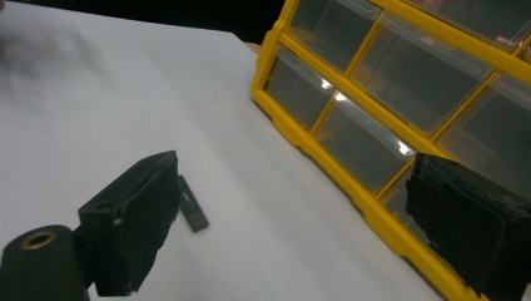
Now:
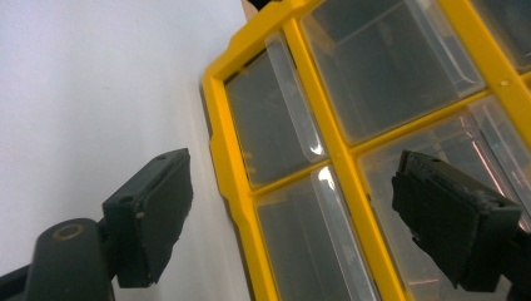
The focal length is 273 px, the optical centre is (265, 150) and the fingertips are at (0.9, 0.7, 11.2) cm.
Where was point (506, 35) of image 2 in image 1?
out of view
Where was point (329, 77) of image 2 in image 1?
[318, 50]
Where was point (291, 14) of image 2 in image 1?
[280, 32]
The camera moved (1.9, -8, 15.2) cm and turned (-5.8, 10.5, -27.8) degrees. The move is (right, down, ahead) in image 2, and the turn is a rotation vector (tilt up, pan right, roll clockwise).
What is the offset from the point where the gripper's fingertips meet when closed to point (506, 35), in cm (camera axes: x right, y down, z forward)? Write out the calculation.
In image 1: out of view, so can't triangulate
Estimated depth ≈ 14.1 cm
Right of the camera ≈ 12.6 cm
Down from the camera ≈ -5.9 cm
Offset = (right, down, depth) − fingertips = (12.6, -5.9, 14.1) − (0.9, 0.7, 11.2) = (11.7, -6.6, 2.9) cm
Between the fingers? no
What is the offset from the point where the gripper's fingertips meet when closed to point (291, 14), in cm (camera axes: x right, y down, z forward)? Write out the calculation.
In image 1: (280, 32)
Lens distortion: small
With the camera's turn undone = (280, 32) rotated by (5.8, -10.5, 27.8) degrees = (293, 10)
Disparity in y = 10 − 14 = -4 px, too small to triangulate
Estimated depth ≈ 21.7 cm
Right of the camera = (x − centre x) × depth / focal length = (291 − 265) × 21.7 / 273 = 2.1 cm
Down from the camera = (y − centre y) × depth / focal length = (14 − 150) × 21.7 / 273 = -10.8 cm
Offset = (right, down, depth) − fingertips = (2.1, -10.8, 21.7) − (0.9, 0.7, 11.2) = (1.2, -11.5, 10.5) cm
Between the fingers? no
